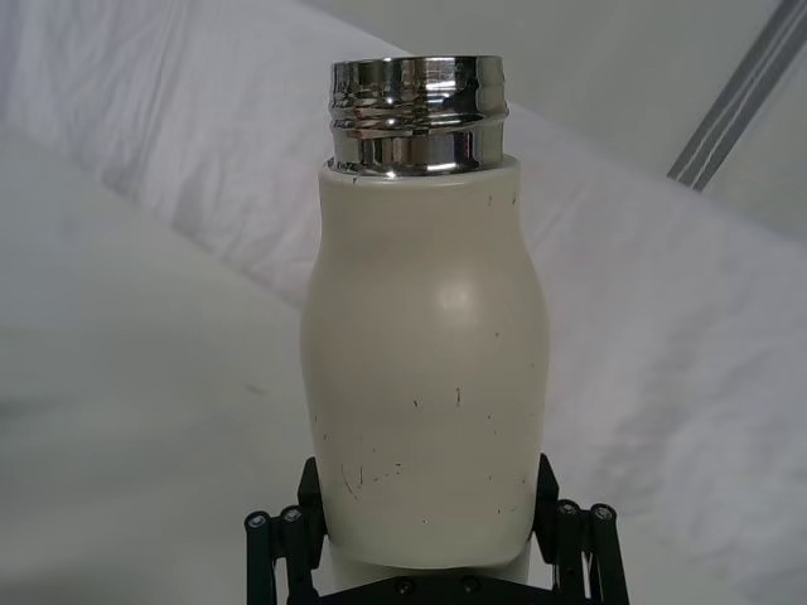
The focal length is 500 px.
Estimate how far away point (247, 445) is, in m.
0.363
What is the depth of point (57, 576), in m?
0.235
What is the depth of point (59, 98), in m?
0.717
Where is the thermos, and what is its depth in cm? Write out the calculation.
Position in the image: (428, 392)
Opposite edges: (424, 57), (424, 569)
Size in the image = 569 - 57 = 512 px
True size: about 13.0 cm
Distance from the camera = focal length * true size / size in the image = 500 * 13.0 / 512 = 12.7 cm
